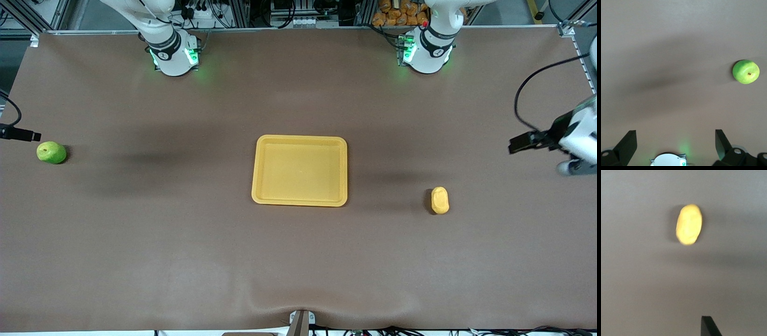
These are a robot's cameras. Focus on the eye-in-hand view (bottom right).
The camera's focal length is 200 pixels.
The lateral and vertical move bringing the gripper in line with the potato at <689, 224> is 83 millimeters to the right and 102 millimeters up.
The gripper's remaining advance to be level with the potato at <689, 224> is 274 millimeters.
